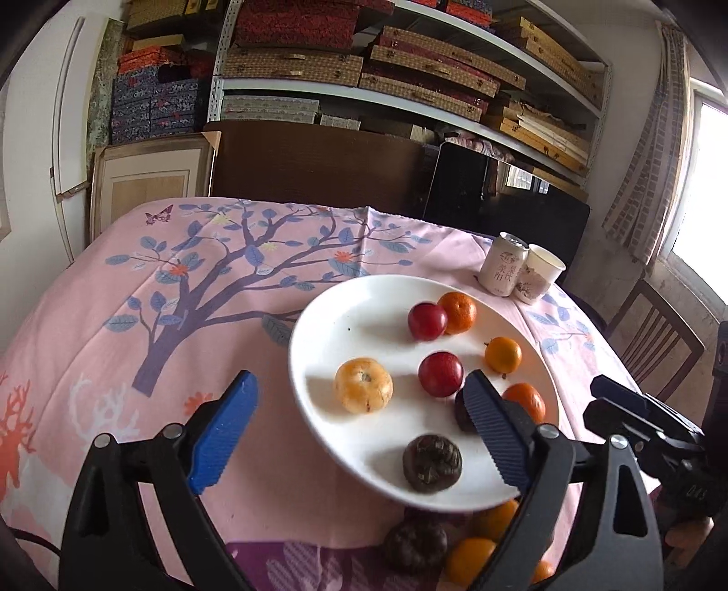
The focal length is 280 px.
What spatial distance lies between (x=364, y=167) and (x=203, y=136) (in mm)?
650

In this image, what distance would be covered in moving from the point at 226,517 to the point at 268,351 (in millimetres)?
147

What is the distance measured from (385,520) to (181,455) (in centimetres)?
14.7

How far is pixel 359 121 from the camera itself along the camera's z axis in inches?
39.18

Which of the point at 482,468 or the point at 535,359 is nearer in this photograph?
the point at 482,468

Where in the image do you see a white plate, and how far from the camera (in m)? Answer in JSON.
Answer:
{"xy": [364, 309], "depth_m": 0.293}

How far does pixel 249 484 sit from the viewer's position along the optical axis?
0.14 m

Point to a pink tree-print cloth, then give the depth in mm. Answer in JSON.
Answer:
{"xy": [182, 296], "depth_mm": 265}

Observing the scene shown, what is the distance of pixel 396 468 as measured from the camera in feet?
0.55

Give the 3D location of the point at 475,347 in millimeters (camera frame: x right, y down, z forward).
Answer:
(128, 54, 291)

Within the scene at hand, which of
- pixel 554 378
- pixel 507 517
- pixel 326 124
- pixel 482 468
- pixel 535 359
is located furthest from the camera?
pixel 326 124

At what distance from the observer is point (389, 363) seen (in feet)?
0.82

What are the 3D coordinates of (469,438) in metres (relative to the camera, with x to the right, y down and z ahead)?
(0.090, 0.114, 0.197)

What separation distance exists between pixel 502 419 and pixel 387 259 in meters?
0.35

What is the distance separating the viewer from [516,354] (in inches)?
9.79

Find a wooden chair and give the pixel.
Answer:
[655, 337]

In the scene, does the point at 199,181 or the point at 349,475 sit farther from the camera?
the point at 199,181

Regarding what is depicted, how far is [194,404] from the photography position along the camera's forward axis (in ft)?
0.58

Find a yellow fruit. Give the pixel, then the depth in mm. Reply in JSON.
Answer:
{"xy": [363, 385], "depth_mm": 186}

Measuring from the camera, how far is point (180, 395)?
17.8 centimetres

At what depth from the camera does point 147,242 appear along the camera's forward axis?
1.074 ft
